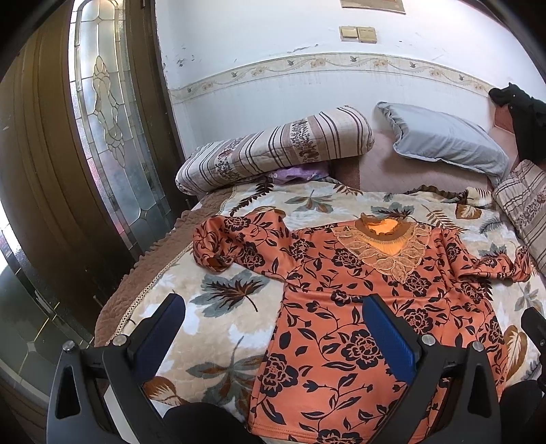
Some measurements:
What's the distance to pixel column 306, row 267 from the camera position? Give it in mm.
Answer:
about 439 millimetres
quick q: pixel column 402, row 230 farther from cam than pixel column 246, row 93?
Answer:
no
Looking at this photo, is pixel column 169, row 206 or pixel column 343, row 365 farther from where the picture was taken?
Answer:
pixel column 169, row 206
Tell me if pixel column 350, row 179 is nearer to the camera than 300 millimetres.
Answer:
no
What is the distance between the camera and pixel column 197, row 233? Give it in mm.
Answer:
about 472 millimetres
